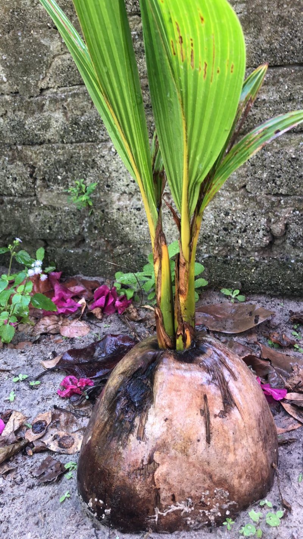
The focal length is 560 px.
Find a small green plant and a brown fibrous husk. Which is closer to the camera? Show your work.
Small green plant: at (149, 279), depth ≈ 86.2 cm
Brown fibrous husk: at (177, 440), depth ≈ 54.1 cm
Depths: 54.1 < 86.2
Closer to the camera: brown fibrous husk
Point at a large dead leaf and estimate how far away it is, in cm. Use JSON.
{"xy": [95, 357], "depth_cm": 79.7}
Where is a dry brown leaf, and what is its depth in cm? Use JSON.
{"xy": [231, 317], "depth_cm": 85.5}
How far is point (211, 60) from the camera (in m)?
0.455
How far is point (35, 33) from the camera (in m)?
0.901
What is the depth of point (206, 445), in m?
0.542
